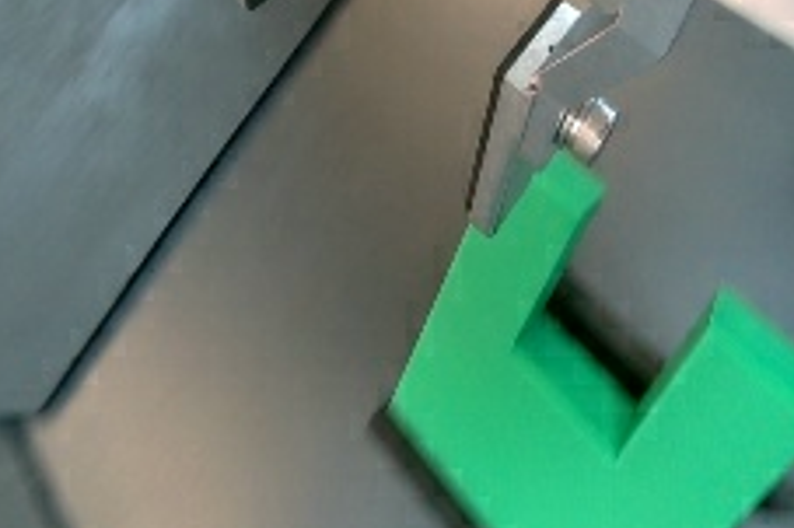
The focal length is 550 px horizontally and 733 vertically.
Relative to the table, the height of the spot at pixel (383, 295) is 0 millimetres.
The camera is 266 millimetres above the table.
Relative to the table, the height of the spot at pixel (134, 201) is 22 millimetres.
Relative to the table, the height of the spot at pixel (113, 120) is 43 millimetres.
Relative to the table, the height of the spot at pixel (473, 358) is 57 millimetres.
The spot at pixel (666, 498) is 68 millimetres above the table.
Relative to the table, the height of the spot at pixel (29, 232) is 45 millimetres.
